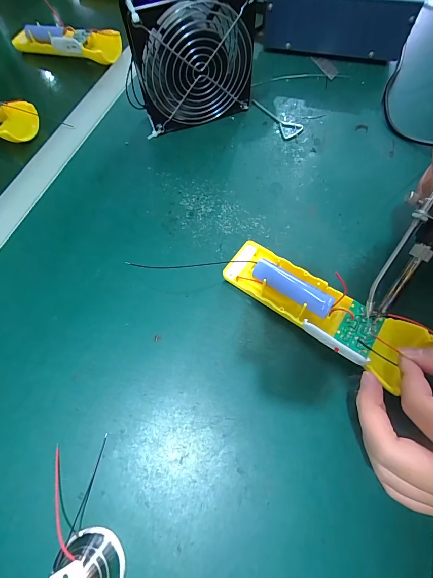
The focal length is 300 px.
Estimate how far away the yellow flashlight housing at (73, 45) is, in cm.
42.3
